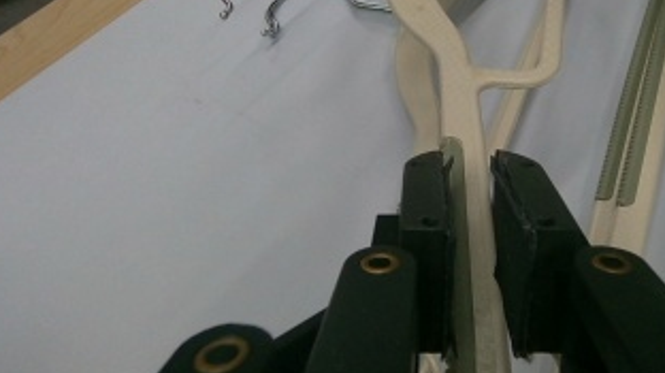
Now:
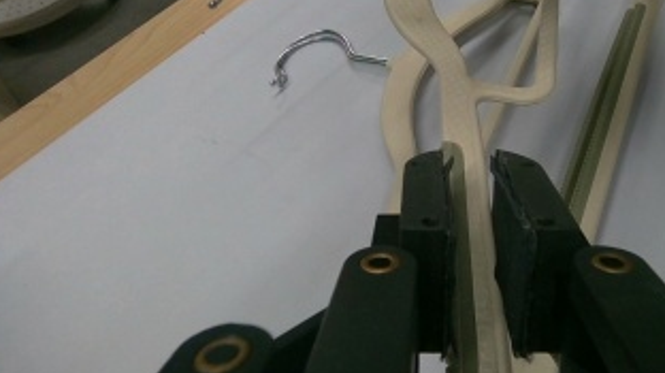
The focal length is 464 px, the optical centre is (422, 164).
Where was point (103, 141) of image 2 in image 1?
[62, 101]
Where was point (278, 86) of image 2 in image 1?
[270, 36]
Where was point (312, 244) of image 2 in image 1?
[323, 216]
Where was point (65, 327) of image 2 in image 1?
[27, 318]
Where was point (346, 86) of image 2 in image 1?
[350, 36]
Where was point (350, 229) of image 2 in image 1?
[367, 198]
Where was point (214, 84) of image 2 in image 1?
[193, 34]
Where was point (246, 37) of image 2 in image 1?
out of view
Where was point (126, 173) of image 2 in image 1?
[93, 137]
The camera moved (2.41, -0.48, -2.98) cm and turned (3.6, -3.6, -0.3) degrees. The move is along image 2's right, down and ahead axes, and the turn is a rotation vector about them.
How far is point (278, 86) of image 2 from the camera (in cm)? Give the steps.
Same point in image 1: (270, 36)
Lens distortion: small
With the camera's turn undone = (270, 36) rotated by (-3.6, 3.6, 0.3) degrees = (304, 68)
Disparity in x = 304 − 278 = 26 px
Pixels from centre = 304 − 422 = -118 px
Depth = (focal length × move right − pixels from centre × move ahead) ÷ disparity = (464 × 2.41 − (-118) × (-2.98)) ÷ 26 = (1118.24 − 351.64) ÷ 26 = 766.6 ÷ 26 = 29.5 cm
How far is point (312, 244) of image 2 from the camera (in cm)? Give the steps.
Same point in image 1: (323, 216)
Lens distortion: small
With the camera's turn undone = (323, 216) rotated by (-3.6, 3.6, 0.3) degrees = (352, 245)
Disparity in x = 352 − 312 = 40 px
Pixels from centre = 352 − 422 = -70 px
Depth = (focal length × move right − pixels from centre × move ahead) ÷ disparity = (464 × 2.41 − (-70) × (-2.98)) ÷ 40 = (1118.24 − 208.6) ÷ 40 = 909.64 ÷ 40 = 22.7 cm
